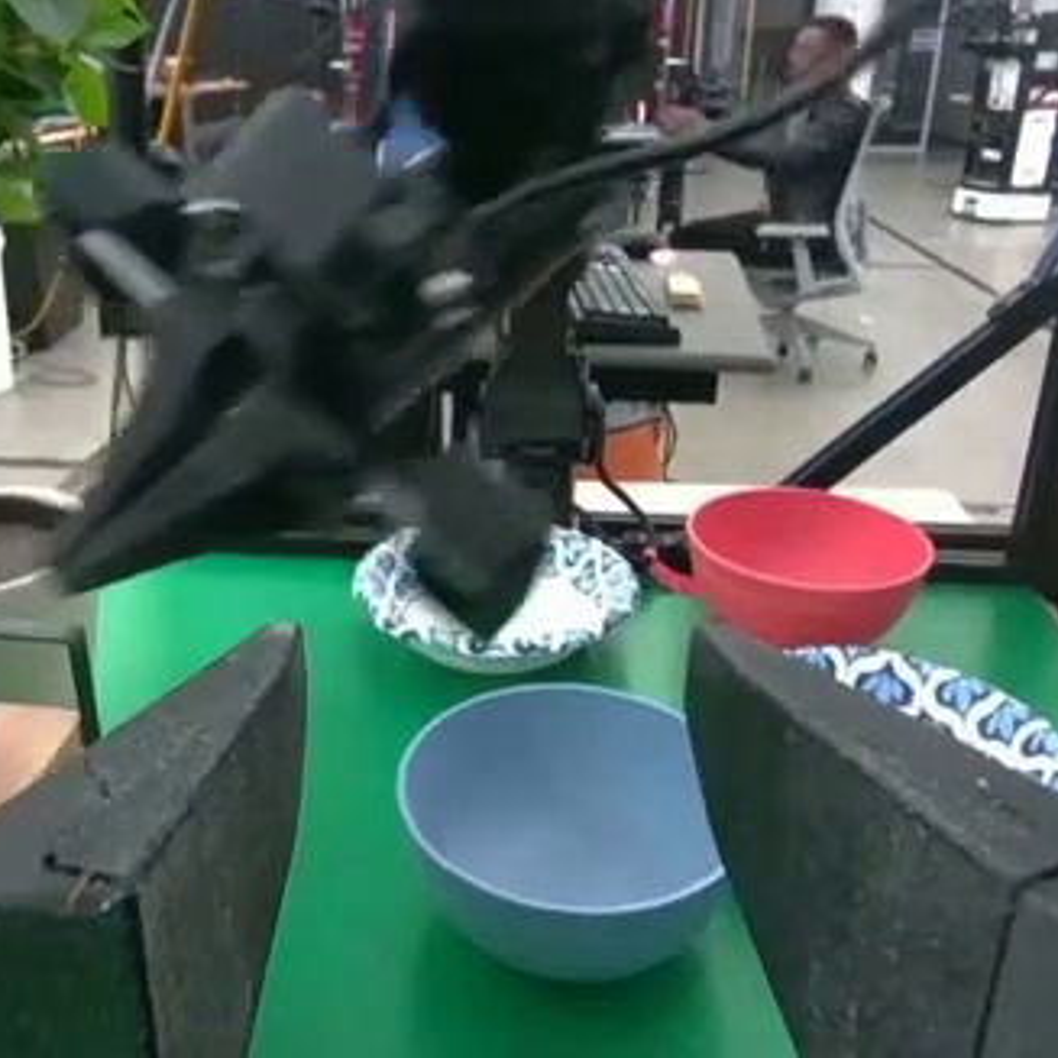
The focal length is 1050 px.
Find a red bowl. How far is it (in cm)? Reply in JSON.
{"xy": [800, 541], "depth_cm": 74.7}
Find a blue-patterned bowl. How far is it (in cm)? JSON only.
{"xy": [1017, 732], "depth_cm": 53.2}
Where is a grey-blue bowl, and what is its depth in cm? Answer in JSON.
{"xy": [548, 771], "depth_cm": 52.4}
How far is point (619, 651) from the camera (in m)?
0.70
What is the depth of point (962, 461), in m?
2.94
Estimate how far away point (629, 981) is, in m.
0.44
